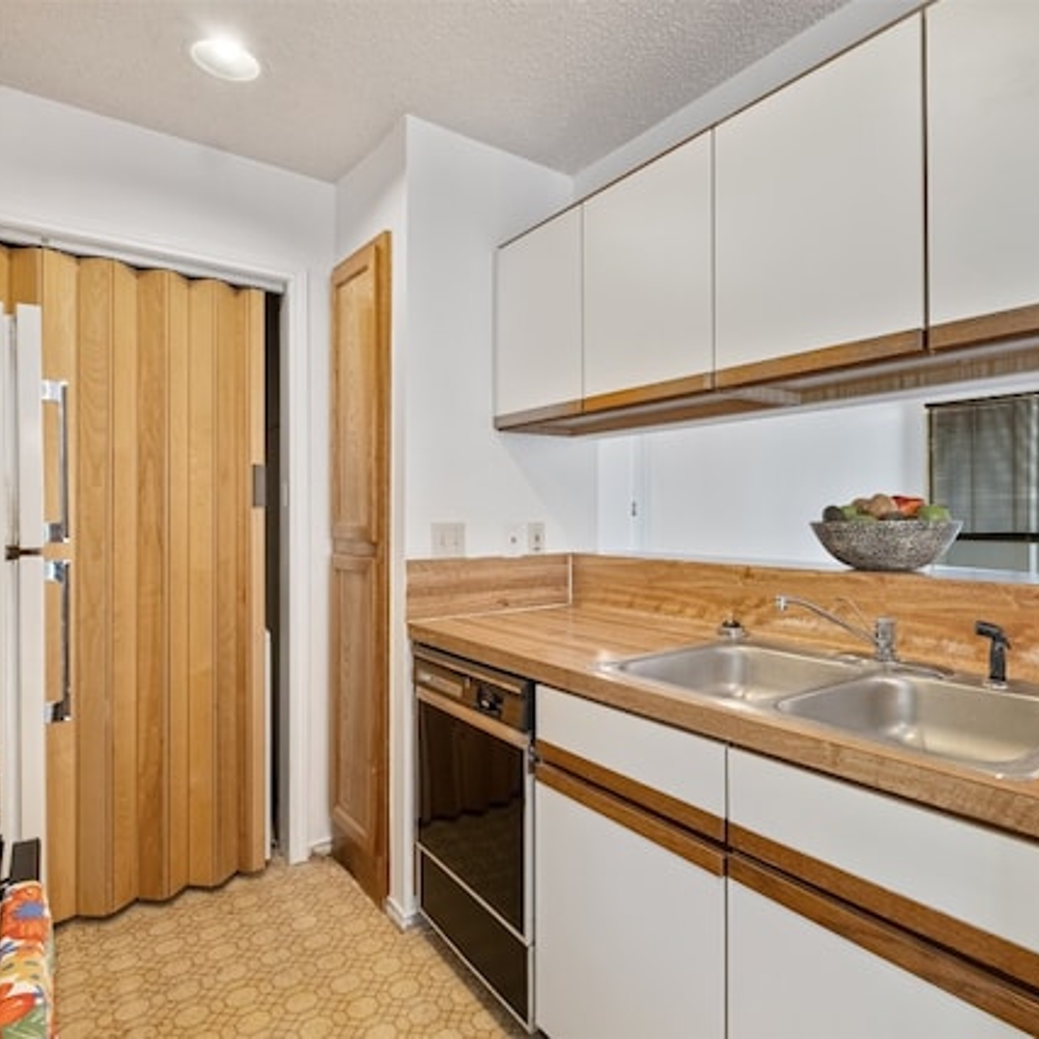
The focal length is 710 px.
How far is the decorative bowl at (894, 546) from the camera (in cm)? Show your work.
Edge pixels: (812, 532), (959, 532)
Real size ≈ 33.1 cm
Size in pixels = 959 - 812 = 147 px
Depth = focal length × real size / size in pixels = 710 × 33.1 / 147 = 159.9 cm
